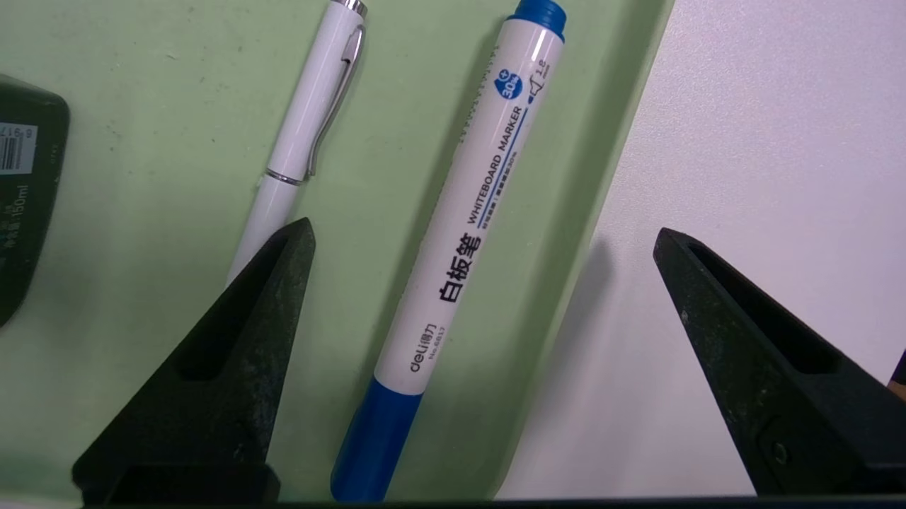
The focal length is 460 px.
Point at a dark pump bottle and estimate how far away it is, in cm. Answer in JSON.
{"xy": [27, 197], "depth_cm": 10.3}
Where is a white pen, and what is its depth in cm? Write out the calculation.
Pixel: (300, 141)
Edge pixels: (276, 136), (317, 151)
Size in the image = sqrt((317 - 276)^2 + (151 - 136)^2) = 44 px
Actual size ≈ 1.1 cm
Depth = focal length * actual size / size in the image = 460 * 1.1 / 44 = 11.5 cm
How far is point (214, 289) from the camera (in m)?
0.12
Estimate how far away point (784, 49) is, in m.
0.14
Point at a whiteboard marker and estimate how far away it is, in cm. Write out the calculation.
Pixel: (459, 240)
Edge pixels: (421, 241), (475, 262)
Size in the image = sqrt((475 - 421)^2 + (262 - 241)^2) = 58 px
Actual size ≈ 1.5 cm
Depth = focal length * actual size / size in the image = 460 * 1.5 / 58 = 11.9 cm
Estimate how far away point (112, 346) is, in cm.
12.2
